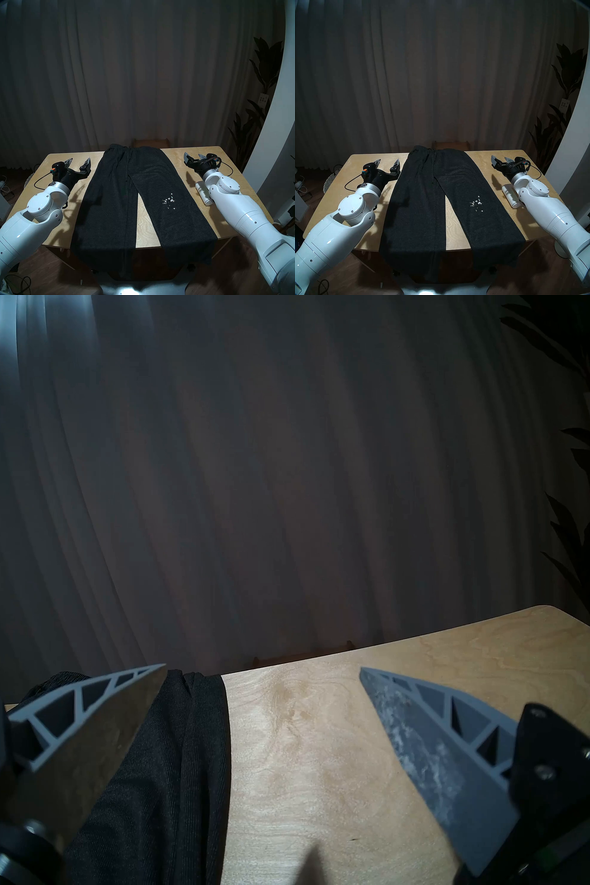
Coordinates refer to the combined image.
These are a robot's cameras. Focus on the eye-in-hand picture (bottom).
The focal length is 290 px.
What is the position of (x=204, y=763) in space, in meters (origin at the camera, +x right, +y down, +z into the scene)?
(-0.072, 0.141, 0.219)

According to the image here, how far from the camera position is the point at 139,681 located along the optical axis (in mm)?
86

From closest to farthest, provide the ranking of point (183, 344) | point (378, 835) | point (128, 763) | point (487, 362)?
1. point (378, 835)
2. point (128, 763)
3. point (487, 362)
4. point (183, 344)

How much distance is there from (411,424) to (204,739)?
92.6cm

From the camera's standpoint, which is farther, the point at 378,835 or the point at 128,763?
the point at 128,763

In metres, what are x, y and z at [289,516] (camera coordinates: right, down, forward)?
(-0.015, -0.241, 0.948)

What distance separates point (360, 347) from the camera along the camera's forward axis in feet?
2.442

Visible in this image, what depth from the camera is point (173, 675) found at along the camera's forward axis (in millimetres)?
347

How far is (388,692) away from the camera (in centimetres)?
9.1

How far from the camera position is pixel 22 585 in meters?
1.061

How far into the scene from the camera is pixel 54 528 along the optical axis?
3.215 ft

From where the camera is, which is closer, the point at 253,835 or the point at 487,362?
the point at 253,835

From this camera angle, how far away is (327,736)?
0.782 feet

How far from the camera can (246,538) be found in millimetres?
987

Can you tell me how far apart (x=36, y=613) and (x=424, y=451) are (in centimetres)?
165.9

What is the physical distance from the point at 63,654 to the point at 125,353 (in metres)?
1.284

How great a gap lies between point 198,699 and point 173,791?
0.375ft
